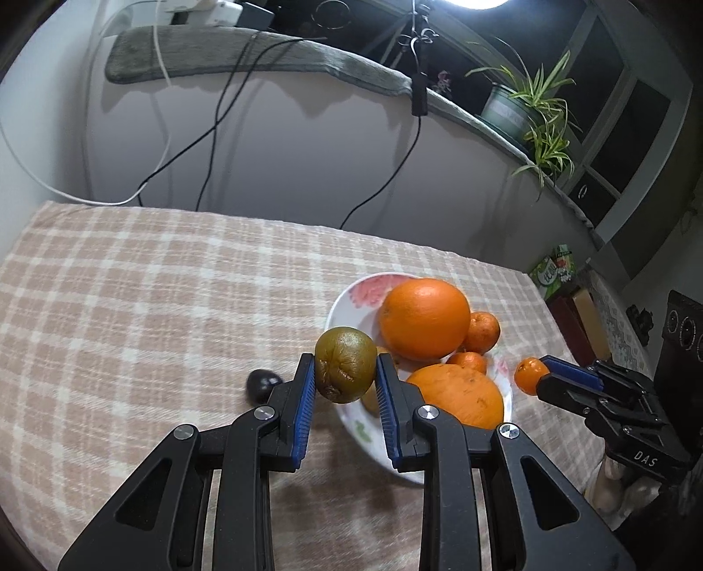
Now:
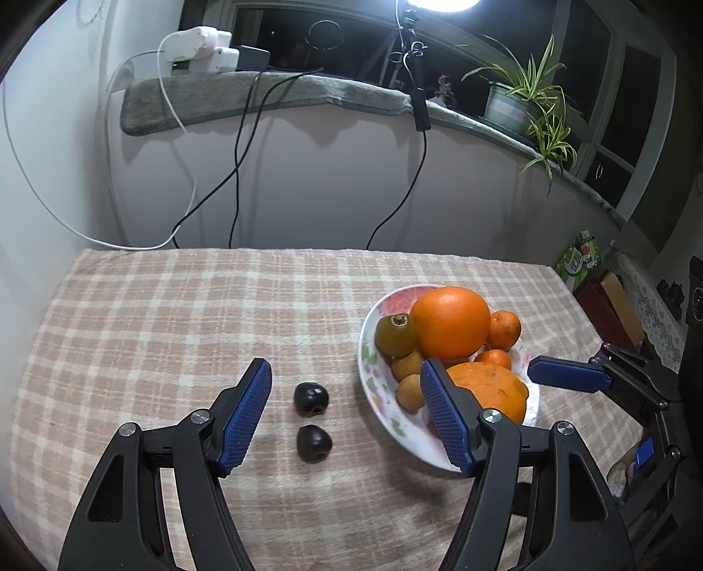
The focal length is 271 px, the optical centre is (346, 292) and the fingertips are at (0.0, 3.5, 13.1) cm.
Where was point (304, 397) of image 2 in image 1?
[258, 386]
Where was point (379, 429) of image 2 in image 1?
[339, 429]
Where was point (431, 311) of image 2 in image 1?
[410, 303]
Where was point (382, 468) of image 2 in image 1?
[341, 473]
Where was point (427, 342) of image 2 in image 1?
[400, 337]
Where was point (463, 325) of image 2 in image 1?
[440, 322]
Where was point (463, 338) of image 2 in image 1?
[439, 337]
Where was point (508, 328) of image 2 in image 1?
[487, 331]
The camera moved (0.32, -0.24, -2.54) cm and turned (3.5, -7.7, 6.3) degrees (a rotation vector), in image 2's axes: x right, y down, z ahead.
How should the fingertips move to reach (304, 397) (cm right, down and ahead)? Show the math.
Match in image 1: (258, 386)
Lens distortion: too large to triangulate
Estimated depth ≈ 17.3 cm
Right of the camera ≈ -2.8 cm
Down from the camera ≈ 7.1 cm
From the fingertips = (right, down, depth) − fingertips = (-2.8, 7.1, 17.3) − (0.0, 3.5, 13.1) = (-2.8, 3.6, 4.2) cm
Between the fingers? no
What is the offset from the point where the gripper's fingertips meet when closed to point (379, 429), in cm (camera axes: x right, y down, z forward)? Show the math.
Match in image 1: (339, 429)
Lens distortion: too large to triangulate
Estimated depth ≈ 18.4 cm
Right of the camera ≈ 2.5 cm
Down from the camera ≈ 10.3 cm
From the fingertips = (right, down, depth) − fingertips = (2.5, 10.3, 18.4) − (0.0, 3.5, 13.1) = (2.5, 6.8, 5.3) cm
Between the fingers? no
